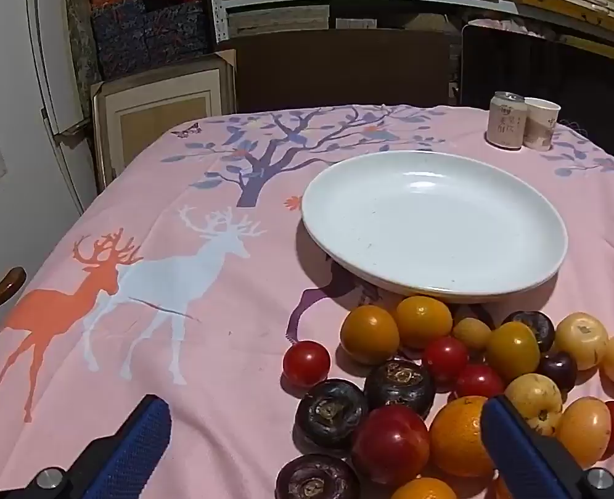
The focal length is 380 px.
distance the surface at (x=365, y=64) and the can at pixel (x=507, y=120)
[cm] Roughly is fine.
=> 95
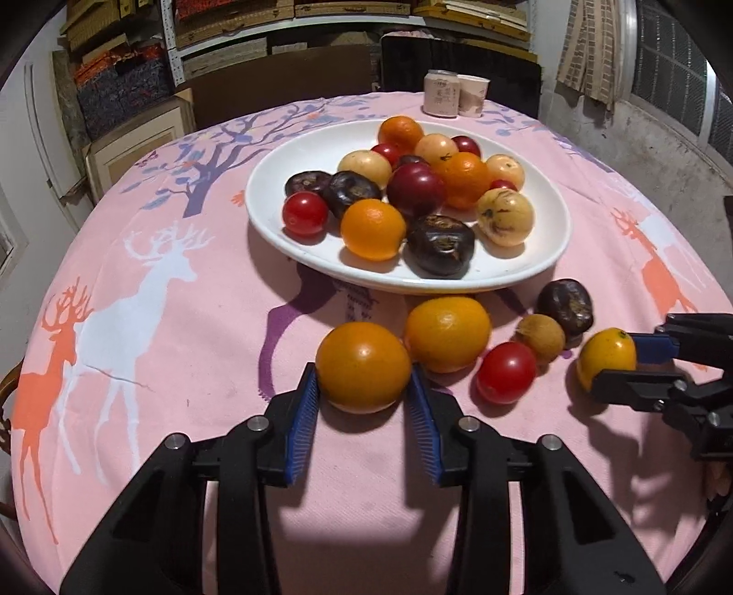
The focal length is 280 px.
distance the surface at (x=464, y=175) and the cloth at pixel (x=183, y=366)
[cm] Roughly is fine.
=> 22
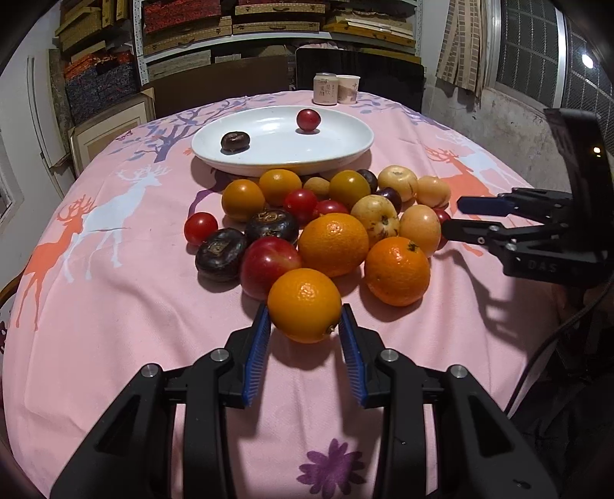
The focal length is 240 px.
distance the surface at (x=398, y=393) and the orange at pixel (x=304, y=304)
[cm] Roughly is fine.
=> 6
